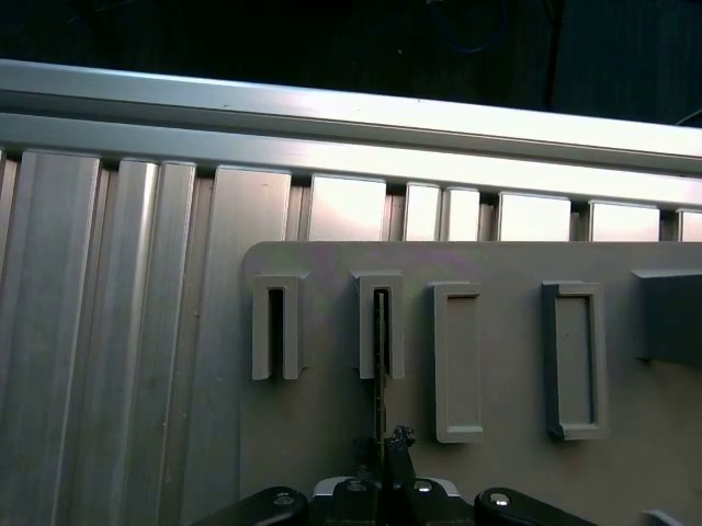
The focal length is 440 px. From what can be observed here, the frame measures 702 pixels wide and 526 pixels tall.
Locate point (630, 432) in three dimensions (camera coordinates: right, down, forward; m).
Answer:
(0.113, 0.066, 0.172)

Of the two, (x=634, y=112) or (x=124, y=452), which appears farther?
(x=634, y=112)

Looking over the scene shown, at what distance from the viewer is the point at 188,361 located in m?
0.173

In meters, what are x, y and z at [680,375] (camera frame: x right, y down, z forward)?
(0.135, 0.043, 0.175)

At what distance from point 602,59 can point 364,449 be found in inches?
49.20

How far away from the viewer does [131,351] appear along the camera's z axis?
17.2cm

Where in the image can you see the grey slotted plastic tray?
(510, 363)

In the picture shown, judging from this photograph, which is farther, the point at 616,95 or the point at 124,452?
the point at 616,95

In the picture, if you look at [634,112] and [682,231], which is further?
[634,112]

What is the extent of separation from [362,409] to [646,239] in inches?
5.50

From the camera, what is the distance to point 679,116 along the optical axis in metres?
1.069

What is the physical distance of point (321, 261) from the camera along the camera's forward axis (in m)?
0.172

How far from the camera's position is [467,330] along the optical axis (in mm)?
164

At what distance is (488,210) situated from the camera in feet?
0.603

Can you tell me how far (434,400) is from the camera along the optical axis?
16.1 cm

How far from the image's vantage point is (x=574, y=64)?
3.488ft

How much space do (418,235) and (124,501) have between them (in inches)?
6.20

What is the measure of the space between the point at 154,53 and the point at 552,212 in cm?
110.0
